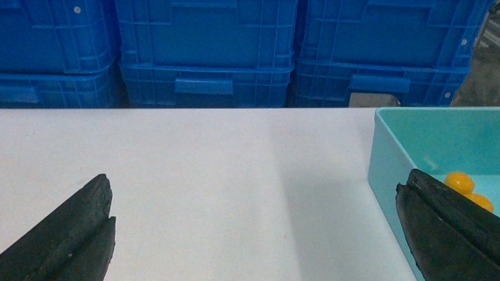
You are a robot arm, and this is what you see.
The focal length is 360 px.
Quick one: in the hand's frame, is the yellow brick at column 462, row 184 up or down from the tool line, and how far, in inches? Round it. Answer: Move 8 inches down.
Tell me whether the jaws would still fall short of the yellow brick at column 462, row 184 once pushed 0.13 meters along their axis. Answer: Yes
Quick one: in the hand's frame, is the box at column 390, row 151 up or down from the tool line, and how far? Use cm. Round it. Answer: The gripper should go 17 centimeters down.
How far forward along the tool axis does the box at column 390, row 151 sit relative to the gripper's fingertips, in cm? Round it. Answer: 22 centimeters along the approach axis.
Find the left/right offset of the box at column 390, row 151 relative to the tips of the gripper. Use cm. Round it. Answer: Roughly 16 centimeters right for the box at column 390, row 151.
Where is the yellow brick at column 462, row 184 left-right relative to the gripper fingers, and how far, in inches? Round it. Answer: Looks like 9 inches right.
